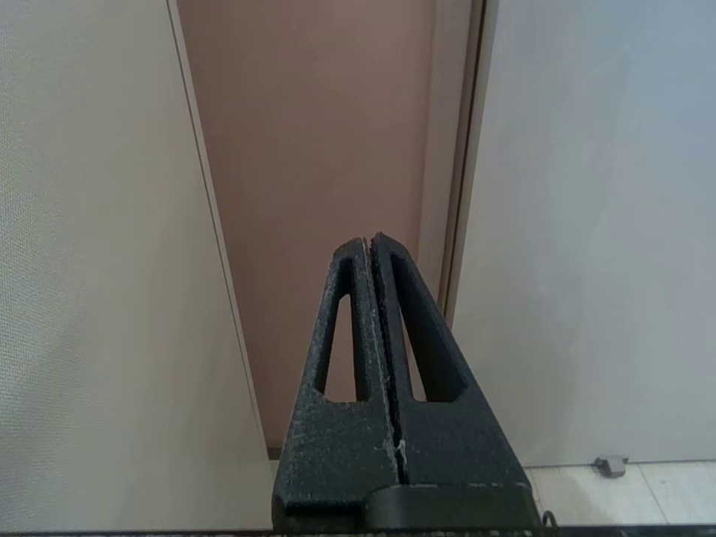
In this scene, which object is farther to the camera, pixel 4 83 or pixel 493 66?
pixel 493 66

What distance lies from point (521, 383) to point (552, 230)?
0.31 meters

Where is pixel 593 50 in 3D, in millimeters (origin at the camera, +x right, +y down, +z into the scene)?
(305, -285, 651)

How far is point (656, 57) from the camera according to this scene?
65.9cm

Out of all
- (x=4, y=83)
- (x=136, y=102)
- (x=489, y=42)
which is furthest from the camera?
(x=489, y=42)

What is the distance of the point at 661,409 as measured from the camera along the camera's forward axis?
0.96 meters

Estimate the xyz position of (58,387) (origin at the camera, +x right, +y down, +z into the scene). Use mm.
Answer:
(-177, 70, 272)

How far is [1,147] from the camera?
237mm

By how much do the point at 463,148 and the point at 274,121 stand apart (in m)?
0.28

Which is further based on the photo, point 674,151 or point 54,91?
point 674,151

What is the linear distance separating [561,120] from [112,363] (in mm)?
643

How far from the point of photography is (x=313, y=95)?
67.7 cm

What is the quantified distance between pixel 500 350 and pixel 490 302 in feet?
0.36

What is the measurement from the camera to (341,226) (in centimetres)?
77.7

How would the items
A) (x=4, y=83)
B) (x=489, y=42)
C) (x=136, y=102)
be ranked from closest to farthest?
(x=4, y=83) < (x=136, y=102) < (x=489, y=42)

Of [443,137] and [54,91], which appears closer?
[54,91]

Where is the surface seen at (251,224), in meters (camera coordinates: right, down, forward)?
(-0.172, -0.070, 0.768)

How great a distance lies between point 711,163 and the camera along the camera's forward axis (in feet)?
2.40

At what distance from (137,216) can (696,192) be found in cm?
77.9

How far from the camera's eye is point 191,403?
0.49 m

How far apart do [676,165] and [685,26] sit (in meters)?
0.19

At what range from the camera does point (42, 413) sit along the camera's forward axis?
25.4cm

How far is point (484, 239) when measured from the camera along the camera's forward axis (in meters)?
0.78
